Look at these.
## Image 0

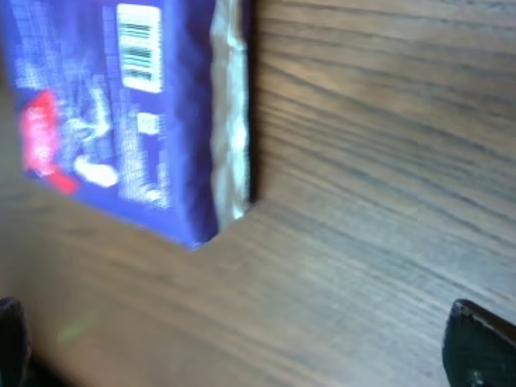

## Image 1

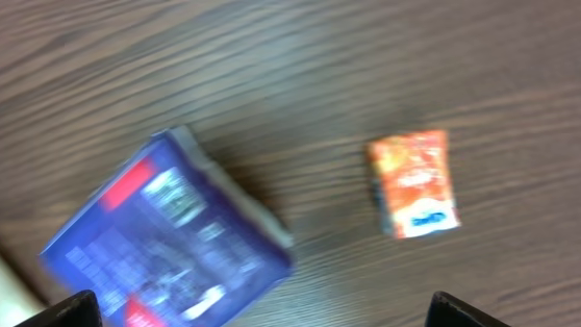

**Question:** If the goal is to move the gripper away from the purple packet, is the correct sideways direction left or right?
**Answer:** right

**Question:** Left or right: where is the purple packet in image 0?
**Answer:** left

